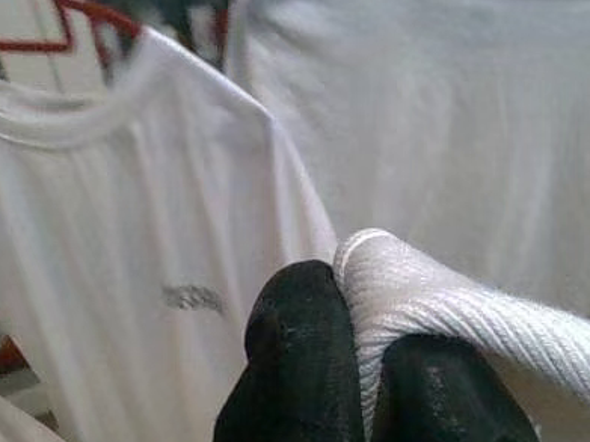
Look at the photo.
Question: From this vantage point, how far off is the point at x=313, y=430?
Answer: Approximately 5.9 cm.

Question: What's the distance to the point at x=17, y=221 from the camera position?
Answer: About 43.0 cm from the camera.

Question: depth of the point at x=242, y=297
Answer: It's roughly 38.7 cm from the lens.

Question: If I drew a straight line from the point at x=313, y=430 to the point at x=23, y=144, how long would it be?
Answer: It's about 38.2 cm.

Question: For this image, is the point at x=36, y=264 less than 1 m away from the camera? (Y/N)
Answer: Y

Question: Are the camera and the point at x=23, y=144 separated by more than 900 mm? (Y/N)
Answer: N

